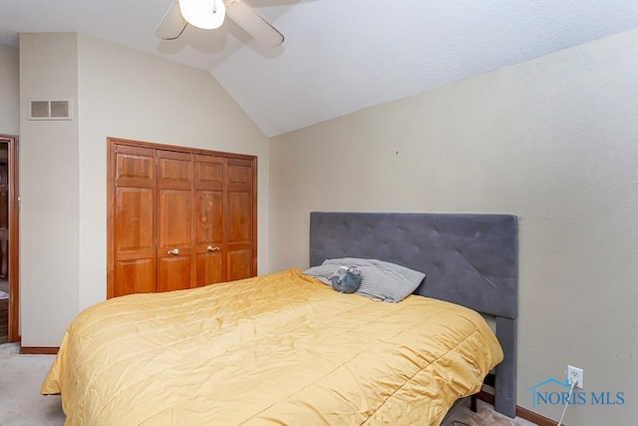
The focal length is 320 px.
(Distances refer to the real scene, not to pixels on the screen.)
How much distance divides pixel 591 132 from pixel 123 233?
3.59 metres

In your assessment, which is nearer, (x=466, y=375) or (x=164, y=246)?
(x=466, y=375)

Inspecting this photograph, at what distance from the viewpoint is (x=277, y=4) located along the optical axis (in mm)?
2250

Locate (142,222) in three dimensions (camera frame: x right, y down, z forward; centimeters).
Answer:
(-170, 10, 312)

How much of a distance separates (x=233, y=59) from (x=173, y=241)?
192 centimetres

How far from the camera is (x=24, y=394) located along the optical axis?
226cm

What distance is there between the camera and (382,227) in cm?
272

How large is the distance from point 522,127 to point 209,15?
188 centimetres

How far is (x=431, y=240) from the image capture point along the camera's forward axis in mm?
2395

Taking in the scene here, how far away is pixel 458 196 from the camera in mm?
2324

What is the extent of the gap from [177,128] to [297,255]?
186 centimetres

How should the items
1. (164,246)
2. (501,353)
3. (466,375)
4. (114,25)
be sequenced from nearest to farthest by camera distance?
(466,375) → (501,353) → (114,25) → (164,246)

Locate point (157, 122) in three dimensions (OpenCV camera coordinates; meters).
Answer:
(-1.59, -0.89, 3.18)

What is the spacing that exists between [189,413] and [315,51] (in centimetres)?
258

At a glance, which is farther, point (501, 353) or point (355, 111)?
point (355, 111)

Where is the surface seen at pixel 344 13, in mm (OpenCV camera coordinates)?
(176, -1378, 2242)

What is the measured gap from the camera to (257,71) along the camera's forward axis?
317cm

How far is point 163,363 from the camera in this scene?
131cm

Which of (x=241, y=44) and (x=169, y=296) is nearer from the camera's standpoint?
(x=169, y=296)

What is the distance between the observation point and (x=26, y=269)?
112 inches

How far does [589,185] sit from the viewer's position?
178 centimetres

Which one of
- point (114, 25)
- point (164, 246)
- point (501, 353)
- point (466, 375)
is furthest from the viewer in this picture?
point (164, 246)

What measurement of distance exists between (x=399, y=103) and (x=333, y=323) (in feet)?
6.03
